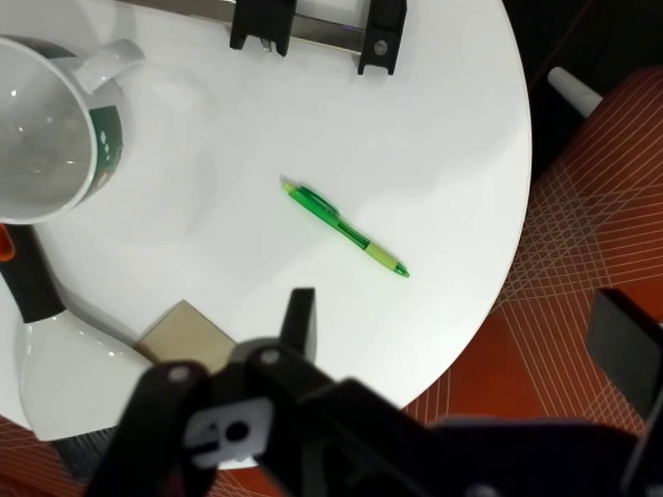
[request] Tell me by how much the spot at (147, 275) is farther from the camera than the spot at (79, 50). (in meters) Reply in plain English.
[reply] That's about 0.069 m.
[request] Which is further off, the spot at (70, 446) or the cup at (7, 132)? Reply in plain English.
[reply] The spot at (70, 446) is deeper.
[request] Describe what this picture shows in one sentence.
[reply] A robot gripper is seen above a round white table holding a green pen, a mug and a few other items, with a red-orange patterned surface beyond the table's edge.
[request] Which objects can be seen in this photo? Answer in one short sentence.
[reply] A green pen, a white mug, a white tool with a black handle, a beige square piece and black gripper parts are in view.
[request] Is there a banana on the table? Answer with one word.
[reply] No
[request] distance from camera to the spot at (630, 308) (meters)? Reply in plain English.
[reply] 0.137 m or so.
